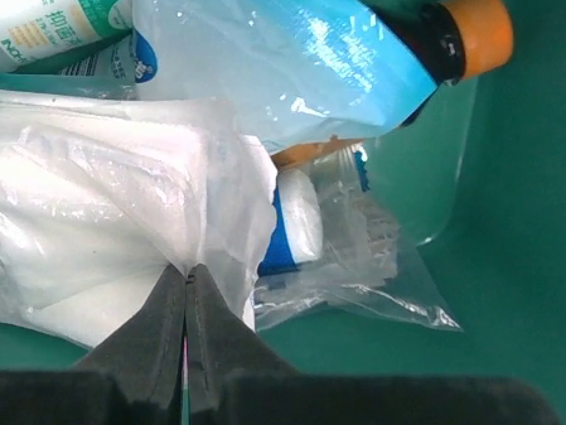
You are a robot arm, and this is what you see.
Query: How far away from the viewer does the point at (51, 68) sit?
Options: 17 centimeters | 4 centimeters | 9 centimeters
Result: 17 centimeters
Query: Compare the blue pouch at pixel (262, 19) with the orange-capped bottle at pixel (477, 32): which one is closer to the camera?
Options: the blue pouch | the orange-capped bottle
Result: the blue pouch
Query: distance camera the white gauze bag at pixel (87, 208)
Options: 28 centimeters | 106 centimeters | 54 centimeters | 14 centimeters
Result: 14 centimeters
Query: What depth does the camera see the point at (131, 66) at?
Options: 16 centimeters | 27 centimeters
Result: 16 centimeters
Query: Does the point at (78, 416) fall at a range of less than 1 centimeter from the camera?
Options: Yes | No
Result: No
